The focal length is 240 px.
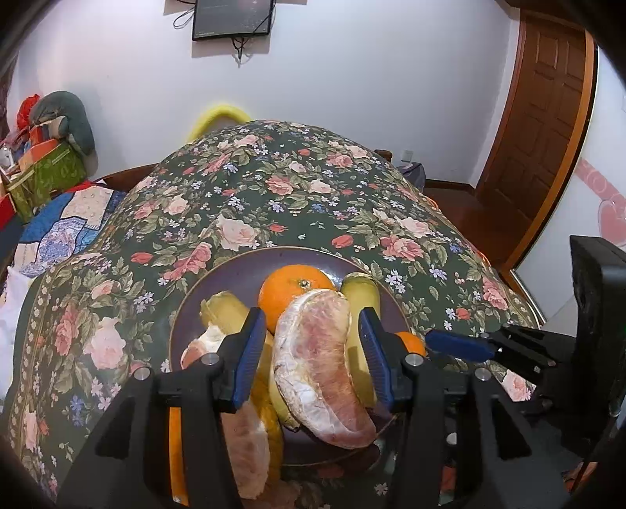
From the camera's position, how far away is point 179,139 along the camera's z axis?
44.81 inches

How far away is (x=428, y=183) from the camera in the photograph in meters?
1.843

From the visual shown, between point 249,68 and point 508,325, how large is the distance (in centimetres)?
142.4

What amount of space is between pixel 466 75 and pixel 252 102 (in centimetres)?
155.7

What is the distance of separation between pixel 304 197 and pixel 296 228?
0.262 feet

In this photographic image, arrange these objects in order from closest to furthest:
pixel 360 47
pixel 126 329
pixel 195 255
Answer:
1. pixel 126 329
2. pixel 195 255
3. pixel 360 47

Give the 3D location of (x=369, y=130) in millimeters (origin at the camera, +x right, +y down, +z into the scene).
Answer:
(364, -801, 1404)

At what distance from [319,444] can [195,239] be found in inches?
10.59

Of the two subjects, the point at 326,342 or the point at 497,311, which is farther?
the point at 497,311

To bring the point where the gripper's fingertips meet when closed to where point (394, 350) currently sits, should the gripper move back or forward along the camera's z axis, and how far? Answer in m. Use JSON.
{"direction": "back", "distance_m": 0.046}

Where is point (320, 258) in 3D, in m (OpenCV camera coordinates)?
(0.006, 0.006, 0.240)

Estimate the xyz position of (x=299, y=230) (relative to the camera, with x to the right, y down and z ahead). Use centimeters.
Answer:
(-1.8, -2.8, 30.8)

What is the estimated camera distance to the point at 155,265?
8.97 inches

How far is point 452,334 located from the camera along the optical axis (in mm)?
154

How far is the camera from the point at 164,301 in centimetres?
18.8

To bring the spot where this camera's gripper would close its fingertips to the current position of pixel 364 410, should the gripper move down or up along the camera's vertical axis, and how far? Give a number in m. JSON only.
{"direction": "down", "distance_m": 0.059}

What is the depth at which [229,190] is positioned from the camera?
358mm

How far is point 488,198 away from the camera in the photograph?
1.716 meters

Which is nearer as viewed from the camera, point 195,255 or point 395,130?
point 195,255

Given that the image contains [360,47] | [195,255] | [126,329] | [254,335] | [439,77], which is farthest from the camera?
[439,77]

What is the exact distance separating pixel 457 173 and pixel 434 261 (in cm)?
206.7

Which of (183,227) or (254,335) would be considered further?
(183,227)

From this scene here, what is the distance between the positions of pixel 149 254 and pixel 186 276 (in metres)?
0.089

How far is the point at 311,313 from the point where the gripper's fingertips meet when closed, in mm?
10

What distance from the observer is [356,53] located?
101.5 cm

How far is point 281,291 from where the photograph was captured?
0.554ft

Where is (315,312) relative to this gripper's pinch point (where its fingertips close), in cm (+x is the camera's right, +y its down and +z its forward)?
(0.1, 0.1, 1.2)
